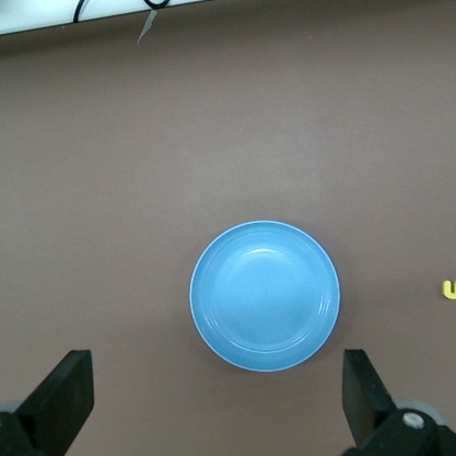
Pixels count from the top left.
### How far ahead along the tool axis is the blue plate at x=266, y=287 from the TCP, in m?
Around 0.405 meters forward.

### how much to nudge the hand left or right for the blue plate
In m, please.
That's 0.037 meters right.

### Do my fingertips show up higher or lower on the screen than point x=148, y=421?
The fingertips are higher in the shot.

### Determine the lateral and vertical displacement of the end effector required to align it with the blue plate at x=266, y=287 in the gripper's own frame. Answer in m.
Move the gripper 0.037 meters right and 0.094 meters down.

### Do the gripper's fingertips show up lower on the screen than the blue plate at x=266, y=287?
Yes.

